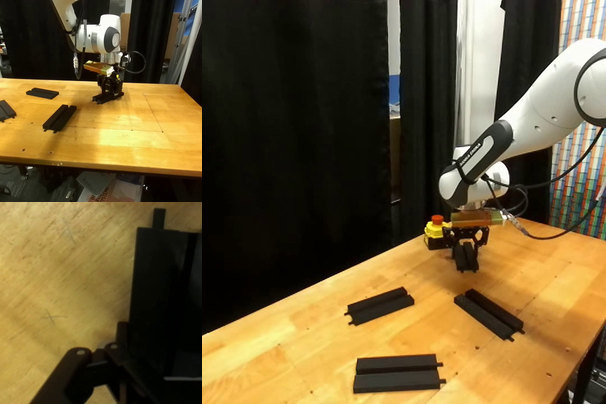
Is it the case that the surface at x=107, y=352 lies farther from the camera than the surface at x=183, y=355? nope
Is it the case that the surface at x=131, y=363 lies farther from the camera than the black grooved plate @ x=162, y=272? nope
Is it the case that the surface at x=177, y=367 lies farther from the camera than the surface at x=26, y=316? nope
